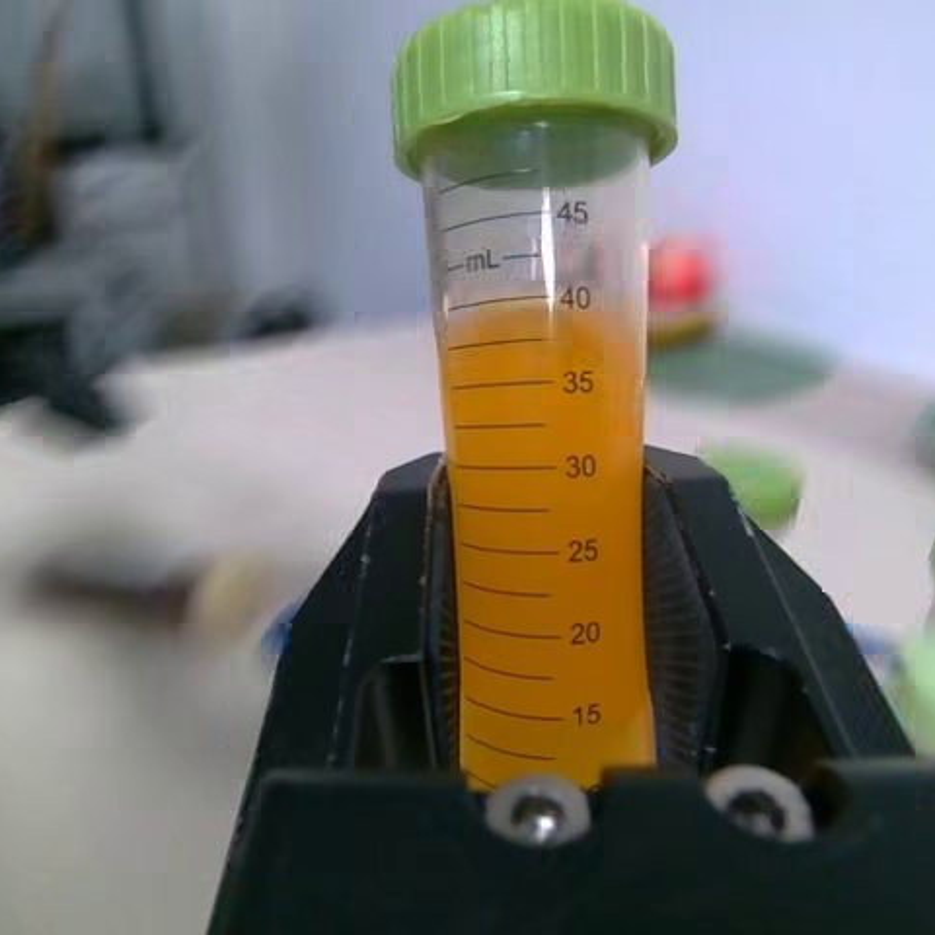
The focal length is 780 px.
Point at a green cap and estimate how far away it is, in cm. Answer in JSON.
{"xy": [577, 57], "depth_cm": 7.4}
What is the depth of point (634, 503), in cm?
9.2
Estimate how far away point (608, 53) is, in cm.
7.5
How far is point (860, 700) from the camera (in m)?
0.064
